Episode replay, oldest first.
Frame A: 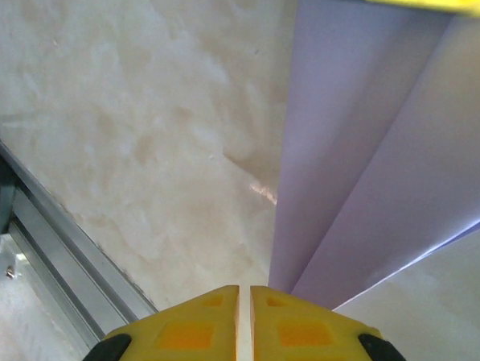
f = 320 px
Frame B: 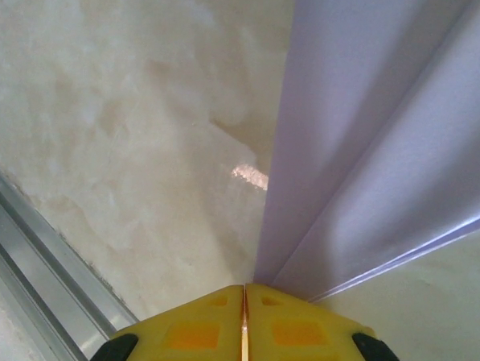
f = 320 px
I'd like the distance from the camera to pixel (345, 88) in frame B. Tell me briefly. Around 7.5 centimeters.
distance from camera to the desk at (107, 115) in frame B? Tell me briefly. Close to 12.3 centimeters.
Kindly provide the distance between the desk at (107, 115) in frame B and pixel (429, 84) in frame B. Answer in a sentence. I get 10.8 centimeters.
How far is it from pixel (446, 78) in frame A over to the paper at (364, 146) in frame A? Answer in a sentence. That's roughly 2.6 centimeters.
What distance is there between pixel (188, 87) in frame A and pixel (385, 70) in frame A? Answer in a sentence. The distance is about 7.6 centimeters.
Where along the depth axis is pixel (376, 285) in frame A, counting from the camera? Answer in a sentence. I'd estimate 9.3 centimeters.
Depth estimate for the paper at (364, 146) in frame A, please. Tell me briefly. Roughly 9.3 centimeters.
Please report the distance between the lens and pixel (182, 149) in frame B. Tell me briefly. 10.4 centimeters or so.
